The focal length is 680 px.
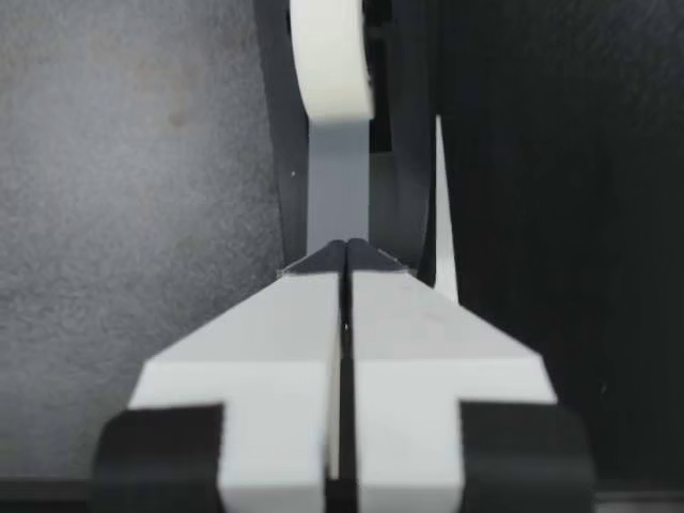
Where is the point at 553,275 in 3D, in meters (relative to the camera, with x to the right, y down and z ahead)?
(0.079, 0.003, 0.251)

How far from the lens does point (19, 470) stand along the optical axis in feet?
0.97

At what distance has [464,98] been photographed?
0.814 ft

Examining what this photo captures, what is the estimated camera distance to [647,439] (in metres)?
0.25

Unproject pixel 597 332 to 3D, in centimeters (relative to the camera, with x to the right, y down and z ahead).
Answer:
(9.6, 2.4, 25.1)

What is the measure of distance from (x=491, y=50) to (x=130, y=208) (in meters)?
0.15

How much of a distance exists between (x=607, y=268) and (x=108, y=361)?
200 mm

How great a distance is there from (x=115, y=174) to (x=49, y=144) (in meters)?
0.03

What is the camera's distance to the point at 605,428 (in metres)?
0.26

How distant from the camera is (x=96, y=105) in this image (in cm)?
26.9

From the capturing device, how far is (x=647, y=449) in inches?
9.99

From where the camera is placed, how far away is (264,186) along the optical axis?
0.859 ft

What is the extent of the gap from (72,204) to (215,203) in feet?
0.20

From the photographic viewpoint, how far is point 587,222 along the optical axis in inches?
9.71
